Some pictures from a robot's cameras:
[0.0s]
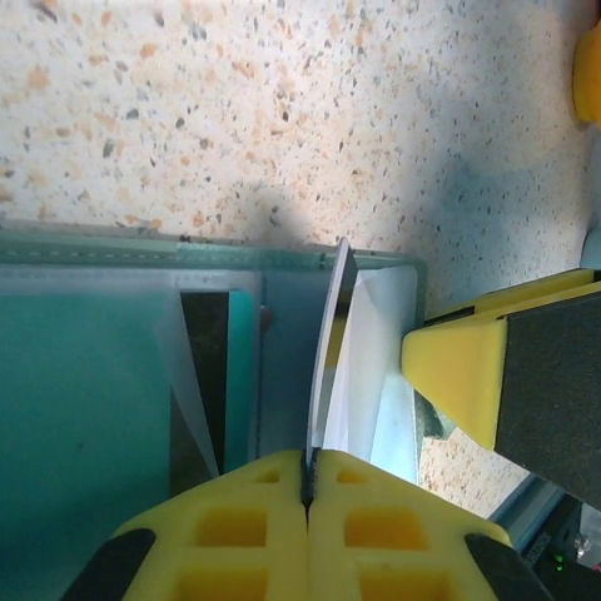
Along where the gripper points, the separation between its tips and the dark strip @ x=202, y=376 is 1.4 cm.
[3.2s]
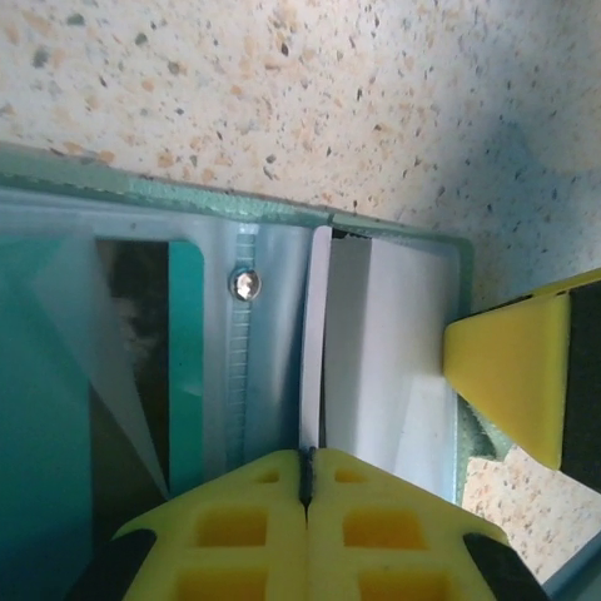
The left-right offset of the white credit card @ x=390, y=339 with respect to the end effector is 1.9 cm to the right.
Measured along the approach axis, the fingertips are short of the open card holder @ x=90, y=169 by 0.8 cm.
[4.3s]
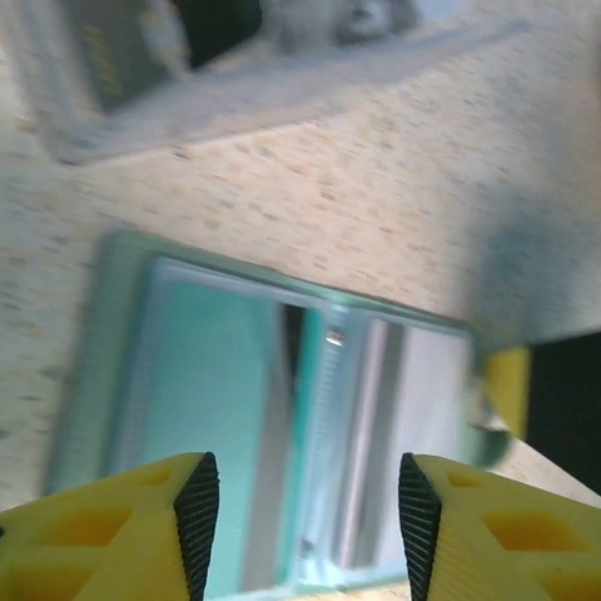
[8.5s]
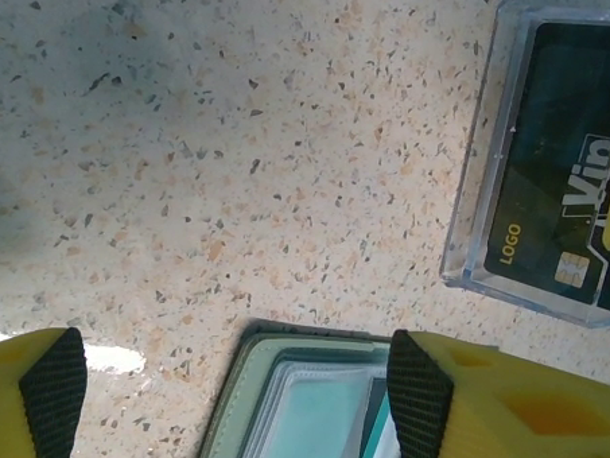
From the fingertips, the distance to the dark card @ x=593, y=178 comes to 14.4 cm.
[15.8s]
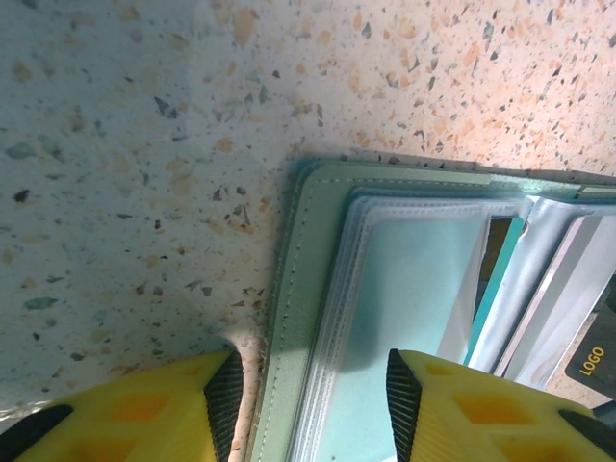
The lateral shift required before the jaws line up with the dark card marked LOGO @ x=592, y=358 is 13.0 cm to the right.
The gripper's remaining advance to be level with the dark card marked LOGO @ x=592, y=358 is 6.2 cm.
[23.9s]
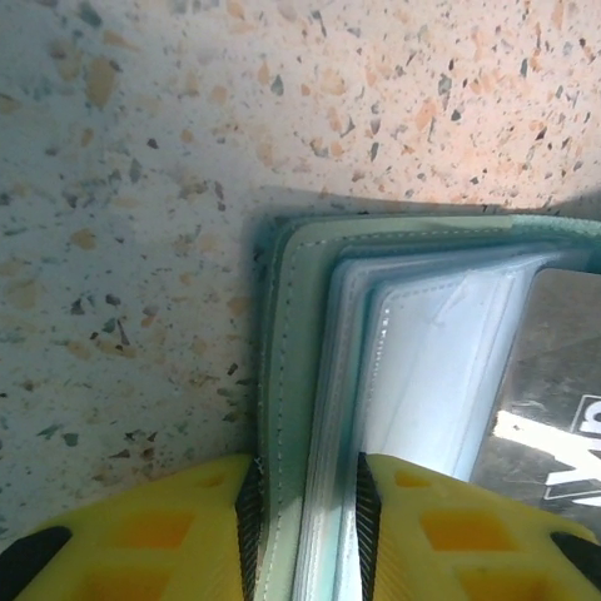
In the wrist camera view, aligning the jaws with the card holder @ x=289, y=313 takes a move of 0.3 cm to the left and 3.5 cm up.
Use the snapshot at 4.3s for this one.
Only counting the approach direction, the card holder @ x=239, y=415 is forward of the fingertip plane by 4.6 cm.
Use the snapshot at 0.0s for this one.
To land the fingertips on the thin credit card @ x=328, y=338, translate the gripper 0.4 cm to the right, 2.2 cm up and 1.5 cm forward.
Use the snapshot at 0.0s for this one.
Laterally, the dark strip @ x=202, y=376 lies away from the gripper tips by 2.2 cm to the left.
